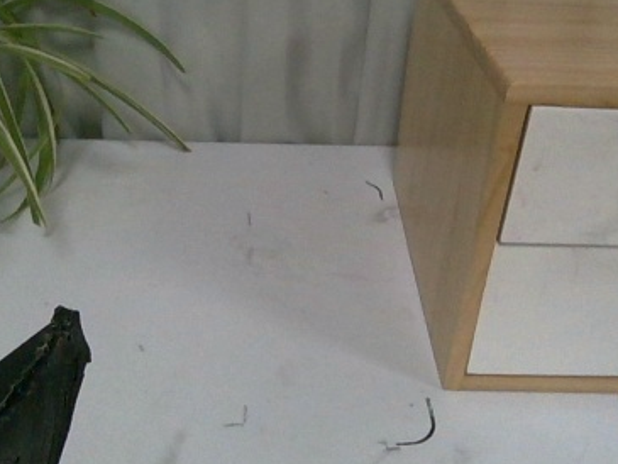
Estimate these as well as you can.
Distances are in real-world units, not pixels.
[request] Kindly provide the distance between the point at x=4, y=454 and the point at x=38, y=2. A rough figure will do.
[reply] about 59 centimeters
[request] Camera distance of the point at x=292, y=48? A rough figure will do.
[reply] about 63 centimeters
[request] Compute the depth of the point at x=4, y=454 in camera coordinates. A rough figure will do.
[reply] about 8 centimeters
